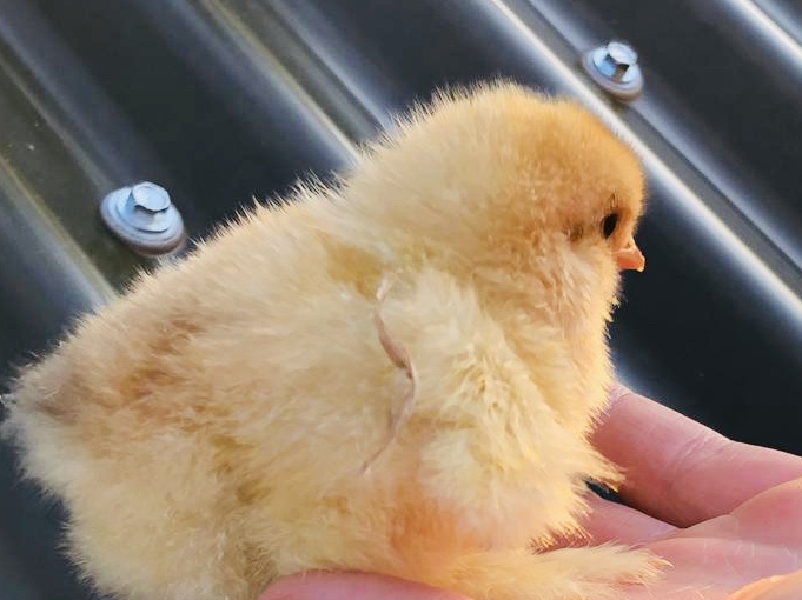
What is the distance between the camera and the spot at [214, 197]? Use a full sentence. -> Along the camera's viewing axis, the spot at [214, 197] is 27 centimeters out.
Camera-to-screw with washer at [143, 218] range? Use a full sentence. -> The camera sees the screw with washer at [143, 218] at a depth of 26 centimeters.
In the actual world, the spot at [209, 299] is how far from the screw with washer at [143, 218]? Use a full sentence. -> The distance of the spot at [209, 299] from the screw with washer at [143, 218] is about 5 centimeters.
Checking: how far is the spot at [209, 299] from my camera right now? Use a full sentence. -> Relative to the camera, the spot at [209, 299] sits at a depth of 22 centimeters.
How far away does the spot at [330, 274] sit from the point where this was shot? Use a full sentence. -> The spot at [330, 274] has a depth from the camera of 22 centimeters.
What's the z-distance of the spot at [189, 321] from the camera? Use a full sentence. -> As far as I can tell, the spot at [189, 321] is 21 centimeters from the camera.
